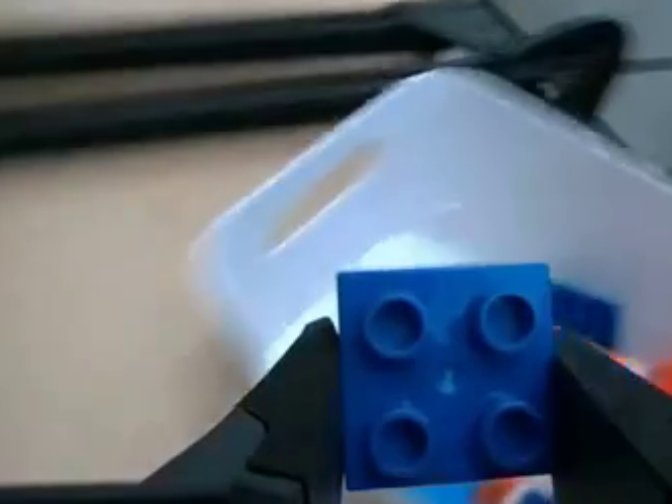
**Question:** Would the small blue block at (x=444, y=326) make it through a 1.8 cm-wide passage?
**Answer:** no

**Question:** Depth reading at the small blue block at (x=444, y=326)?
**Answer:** 8.7 cm

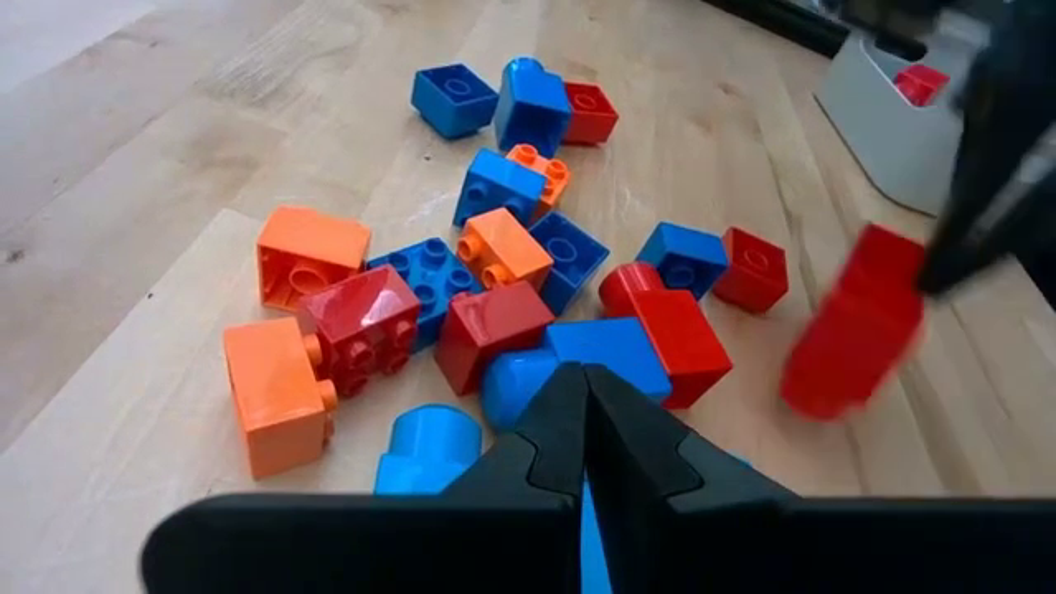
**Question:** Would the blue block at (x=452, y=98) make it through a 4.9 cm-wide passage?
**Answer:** yes

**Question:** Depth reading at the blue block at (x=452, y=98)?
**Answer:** 26.8 cm

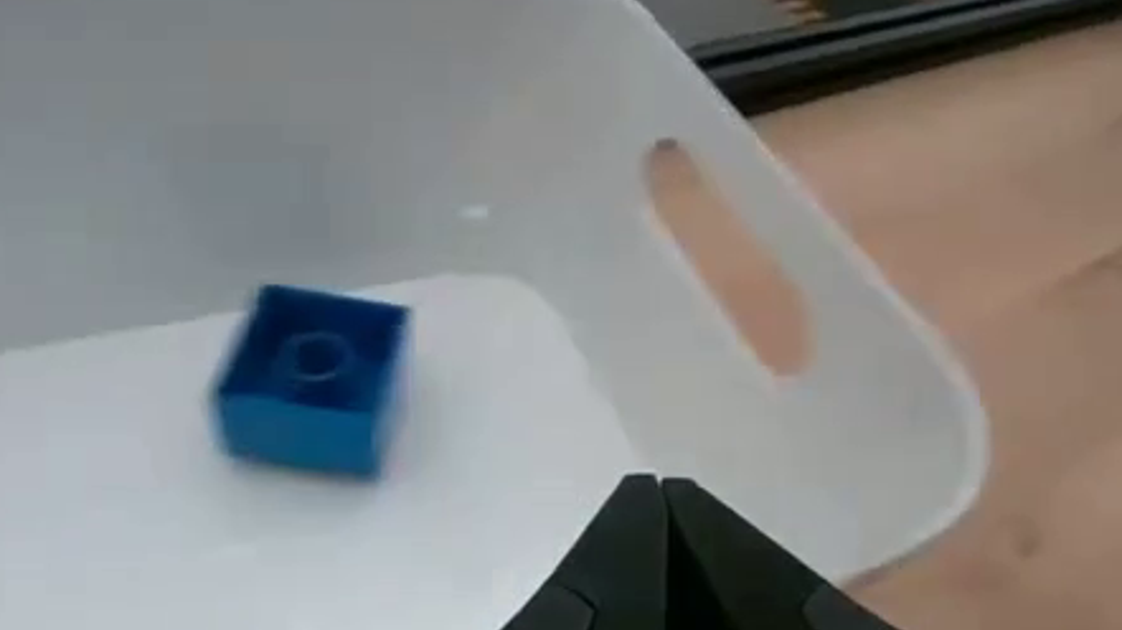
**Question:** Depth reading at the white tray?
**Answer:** 17.2 cm

